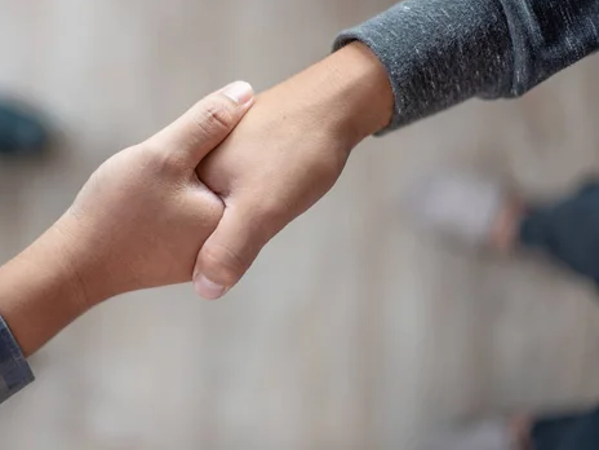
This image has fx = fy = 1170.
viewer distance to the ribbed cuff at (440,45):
671 mm
